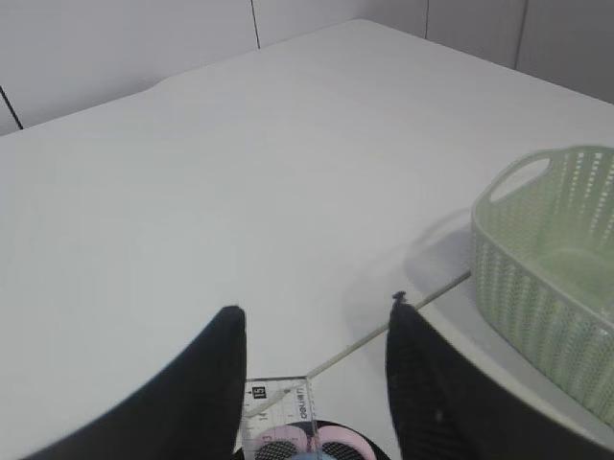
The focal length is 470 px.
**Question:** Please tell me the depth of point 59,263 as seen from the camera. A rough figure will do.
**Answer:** I'd estimate 45 centimetres.

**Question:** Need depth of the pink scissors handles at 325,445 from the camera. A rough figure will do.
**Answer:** Around 19 centimetres.

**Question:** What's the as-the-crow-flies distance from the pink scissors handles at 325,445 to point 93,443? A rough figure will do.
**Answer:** Just about 14 centimetres.

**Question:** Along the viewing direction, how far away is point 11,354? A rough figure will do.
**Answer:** Depth: 38 centimetres.

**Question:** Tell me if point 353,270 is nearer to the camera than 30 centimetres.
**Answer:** No

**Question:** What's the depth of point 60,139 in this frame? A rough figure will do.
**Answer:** I'd say 64 centimetres.

